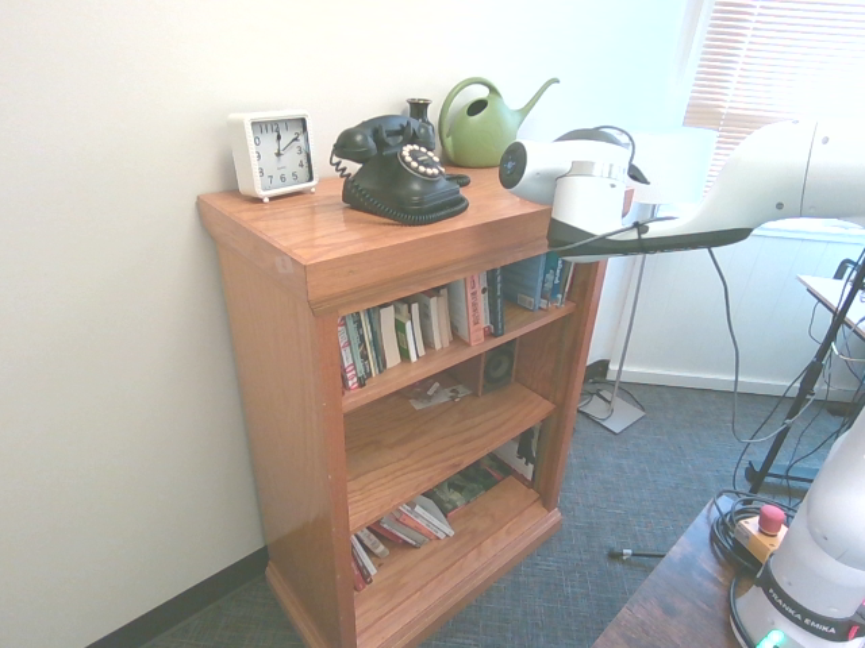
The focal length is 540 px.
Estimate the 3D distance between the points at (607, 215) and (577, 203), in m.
0.043
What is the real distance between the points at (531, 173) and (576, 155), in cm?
6.5
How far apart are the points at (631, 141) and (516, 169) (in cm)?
25.1
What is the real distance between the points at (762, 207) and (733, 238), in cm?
4.8
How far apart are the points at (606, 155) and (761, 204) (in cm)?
20.0
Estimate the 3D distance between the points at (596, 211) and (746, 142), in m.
0.187
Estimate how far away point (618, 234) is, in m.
0.725
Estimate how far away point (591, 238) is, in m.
0.737
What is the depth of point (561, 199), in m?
0.761
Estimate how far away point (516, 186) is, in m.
0.788
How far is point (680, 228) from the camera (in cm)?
67.9
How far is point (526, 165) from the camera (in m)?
0.768
